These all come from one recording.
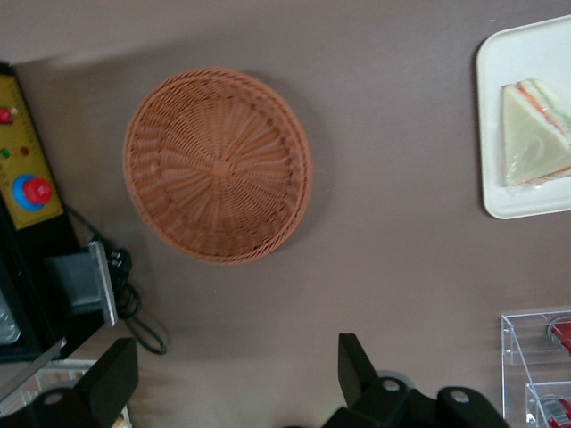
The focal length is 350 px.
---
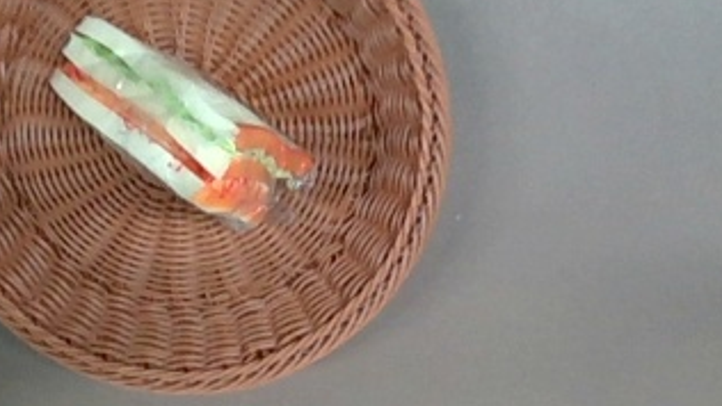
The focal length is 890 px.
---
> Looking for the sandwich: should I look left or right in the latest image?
Left.
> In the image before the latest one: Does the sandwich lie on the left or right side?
Right.
